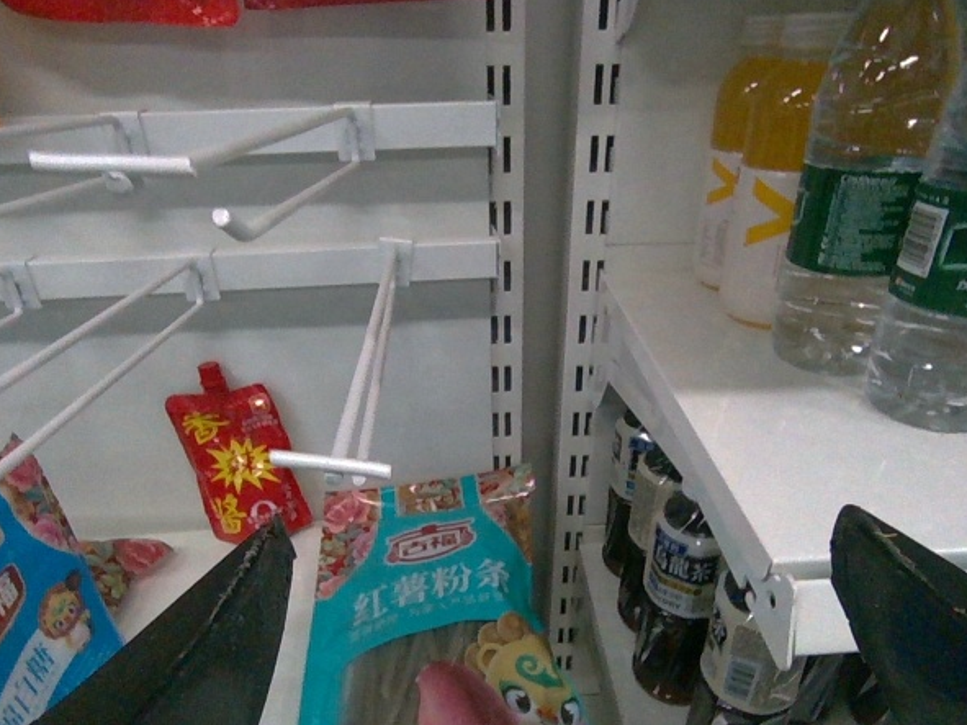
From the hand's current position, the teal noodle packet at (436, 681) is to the left.
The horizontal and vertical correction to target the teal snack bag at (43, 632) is 26.3 cm to the left and 22.6 cm down.
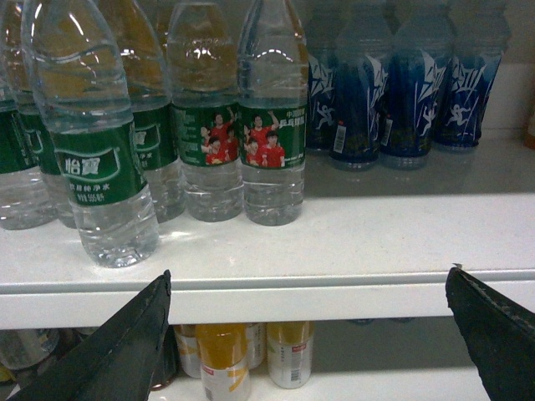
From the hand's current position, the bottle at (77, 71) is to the left.
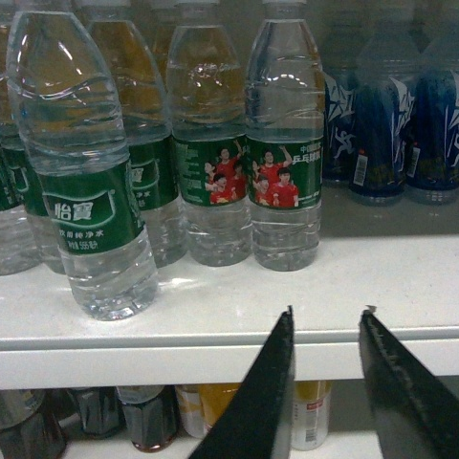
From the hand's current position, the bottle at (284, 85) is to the left.
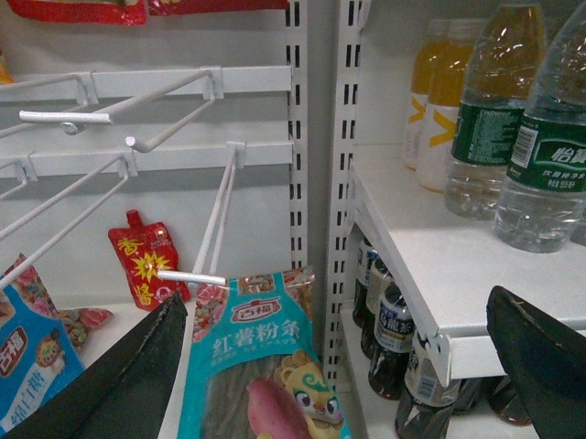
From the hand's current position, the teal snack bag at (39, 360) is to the left.
